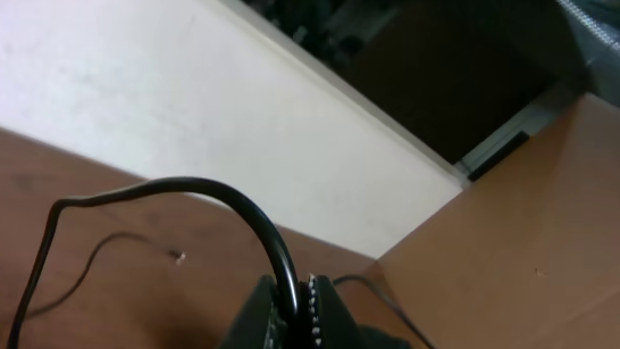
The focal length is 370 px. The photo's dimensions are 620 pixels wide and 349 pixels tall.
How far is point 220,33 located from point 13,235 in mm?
407

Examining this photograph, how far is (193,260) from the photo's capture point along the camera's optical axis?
2.163 ft

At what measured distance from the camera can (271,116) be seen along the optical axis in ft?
2.350

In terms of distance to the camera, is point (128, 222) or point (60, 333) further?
point (128, 222)

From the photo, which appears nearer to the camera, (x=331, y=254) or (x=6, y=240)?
(x=6, y=240)

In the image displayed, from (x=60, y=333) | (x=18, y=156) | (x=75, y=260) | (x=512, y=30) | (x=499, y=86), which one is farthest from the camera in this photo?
(x=499, y=86)

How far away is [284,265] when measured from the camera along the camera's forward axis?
86 mm

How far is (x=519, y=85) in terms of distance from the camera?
105.3 cm

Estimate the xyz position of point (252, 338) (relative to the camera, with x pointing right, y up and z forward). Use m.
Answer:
(-0.010, -0.028, 0.063)

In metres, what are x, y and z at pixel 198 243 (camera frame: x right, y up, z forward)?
(-0.214, -0.132, 0.698)

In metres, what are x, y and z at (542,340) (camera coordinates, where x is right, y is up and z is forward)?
(0.543, -0.388, 0.889)

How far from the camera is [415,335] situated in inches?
41.62

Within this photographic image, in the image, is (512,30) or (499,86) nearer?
(512,30)

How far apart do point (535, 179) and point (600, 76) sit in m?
0.426

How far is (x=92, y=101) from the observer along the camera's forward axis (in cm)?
57.7

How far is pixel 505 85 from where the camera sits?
1033 mm

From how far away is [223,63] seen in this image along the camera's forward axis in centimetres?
61.0

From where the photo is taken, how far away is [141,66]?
568 millimetres

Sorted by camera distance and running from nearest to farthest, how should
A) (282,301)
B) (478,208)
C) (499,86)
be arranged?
(282,301), (499,86), (478,208)

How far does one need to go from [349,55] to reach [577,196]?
0.679 m

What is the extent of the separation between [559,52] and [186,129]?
3.393 ft

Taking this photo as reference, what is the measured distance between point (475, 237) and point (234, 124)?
765mm

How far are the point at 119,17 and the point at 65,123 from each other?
0.206 m
